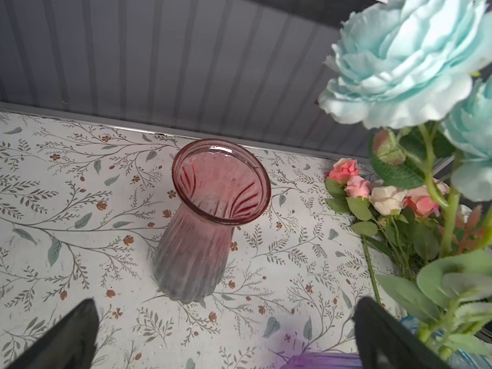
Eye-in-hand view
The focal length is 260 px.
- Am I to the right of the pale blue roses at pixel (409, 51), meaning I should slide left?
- No.
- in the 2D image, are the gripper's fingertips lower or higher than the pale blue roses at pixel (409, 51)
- In the 2D image, the gripper's fingertips appear lower than the pale blue roses at pixel (409, 51).
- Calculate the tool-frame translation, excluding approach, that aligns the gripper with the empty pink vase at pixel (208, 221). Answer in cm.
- You'd move 1.3 cm to the left and 5.3 cm down.
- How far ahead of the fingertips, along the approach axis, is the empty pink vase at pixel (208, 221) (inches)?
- Close to 4.6 in.
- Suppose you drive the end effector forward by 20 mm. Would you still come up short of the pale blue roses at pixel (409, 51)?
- Yes.
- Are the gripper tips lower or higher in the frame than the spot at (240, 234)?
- In the frame, the gripper tips appear lower than the spot at (240, 234).
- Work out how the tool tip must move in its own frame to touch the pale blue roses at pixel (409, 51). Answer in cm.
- The fingertips will meet the pale blue roses at pixel (409, 51) after a gripper-frame move of 7.4 cm to the right, 7.9 cm up and 4.9 cm forward.
